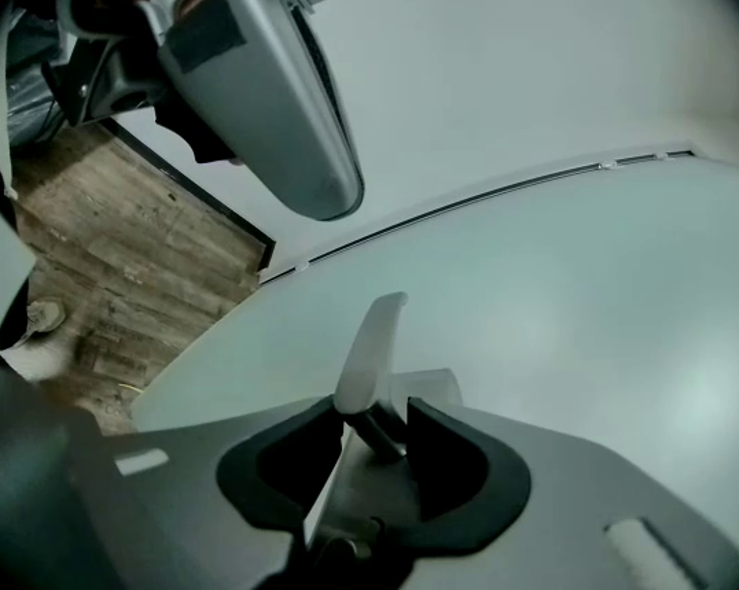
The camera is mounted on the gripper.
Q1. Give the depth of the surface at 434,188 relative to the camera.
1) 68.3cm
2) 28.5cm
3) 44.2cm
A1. 1

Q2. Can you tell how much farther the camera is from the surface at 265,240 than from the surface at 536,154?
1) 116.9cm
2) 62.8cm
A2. 2

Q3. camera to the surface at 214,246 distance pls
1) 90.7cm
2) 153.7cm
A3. 1

